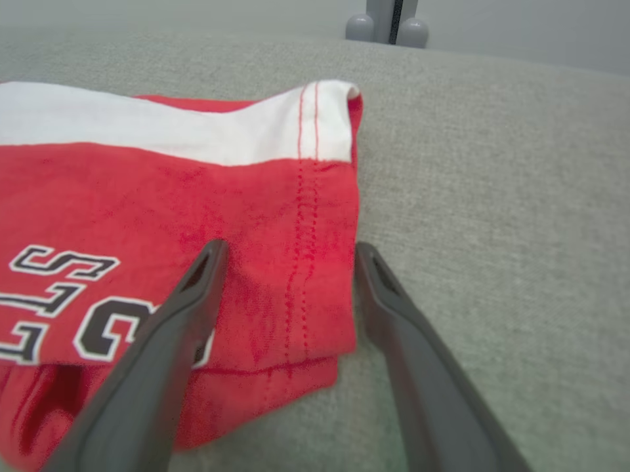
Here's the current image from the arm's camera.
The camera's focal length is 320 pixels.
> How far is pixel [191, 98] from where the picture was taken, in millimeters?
159 millimeters.
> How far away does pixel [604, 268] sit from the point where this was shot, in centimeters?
10.5 centimeters.
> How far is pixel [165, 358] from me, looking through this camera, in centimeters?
6.4 centimeters.
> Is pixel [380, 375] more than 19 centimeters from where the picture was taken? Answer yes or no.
No.
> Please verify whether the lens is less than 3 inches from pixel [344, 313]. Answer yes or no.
No.
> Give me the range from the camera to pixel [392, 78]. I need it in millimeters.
171 millimeters.
